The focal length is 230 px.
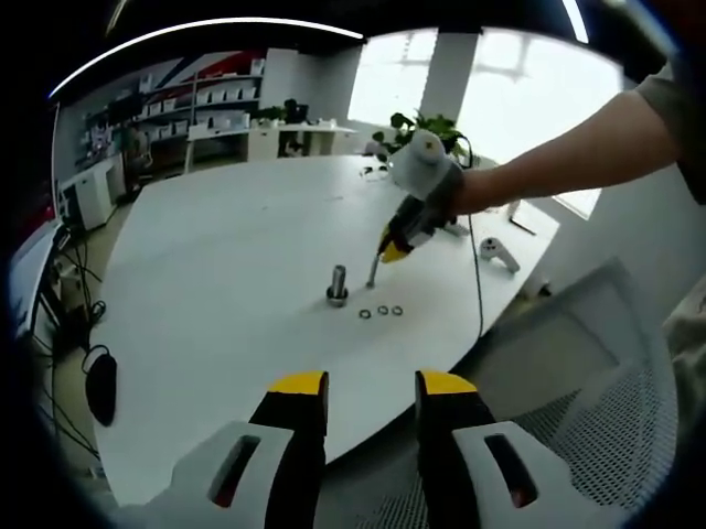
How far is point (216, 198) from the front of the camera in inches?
24.91

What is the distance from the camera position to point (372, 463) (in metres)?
0.197

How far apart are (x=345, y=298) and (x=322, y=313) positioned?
0.150 ft

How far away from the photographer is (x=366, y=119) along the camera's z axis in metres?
3.614

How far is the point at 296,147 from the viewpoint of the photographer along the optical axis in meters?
3.768

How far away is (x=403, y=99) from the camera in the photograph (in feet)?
9.687

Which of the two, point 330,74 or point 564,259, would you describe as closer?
point 564,259

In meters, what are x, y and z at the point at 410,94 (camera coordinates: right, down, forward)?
(0.664, -2.699, 2.819)

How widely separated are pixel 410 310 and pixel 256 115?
3874mm

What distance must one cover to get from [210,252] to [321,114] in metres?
5.349

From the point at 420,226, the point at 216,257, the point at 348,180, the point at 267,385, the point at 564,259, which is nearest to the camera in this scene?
the point at 267,385

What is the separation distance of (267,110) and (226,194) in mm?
3179

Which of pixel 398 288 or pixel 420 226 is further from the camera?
pixel 398 288

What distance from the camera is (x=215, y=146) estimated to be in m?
4.013

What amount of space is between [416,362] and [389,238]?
0.195 meters

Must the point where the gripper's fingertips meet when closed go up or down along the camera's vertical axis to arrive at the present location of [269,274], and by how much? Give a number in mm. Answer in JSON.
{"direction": "up", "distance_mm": 41}

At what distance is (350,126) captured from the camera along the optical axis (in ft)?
13.007

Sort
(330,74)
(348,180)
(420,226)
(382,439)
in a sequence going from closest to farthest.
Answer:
(382,439)
(420,226)
(348,180)
(330,74)

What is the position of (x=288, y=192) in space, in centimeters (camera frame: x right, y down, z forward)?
(-26.9, -26.4, 73.6)

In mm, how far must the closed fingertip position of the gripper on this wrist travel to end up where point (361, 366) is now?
193

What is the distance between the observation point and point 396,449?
21.5 cm

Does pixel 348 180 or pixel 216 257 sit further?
pixel 348 180

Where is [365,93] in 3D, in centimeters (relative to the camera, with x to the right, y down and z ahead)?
(-3.7, -322.3, 339.0)

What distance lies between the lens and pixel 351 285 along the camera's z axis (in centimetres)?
42.3

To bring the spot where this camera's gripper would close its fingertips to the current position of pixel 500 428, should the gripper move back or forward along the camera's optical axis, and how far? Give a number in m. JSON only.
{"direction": "back", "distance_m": 0.071}

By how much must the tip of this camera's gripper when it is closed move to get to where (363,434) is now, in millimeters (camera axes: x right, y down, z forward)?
(-2, 141, 99)

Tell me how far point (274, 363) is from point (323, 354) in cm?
7.0
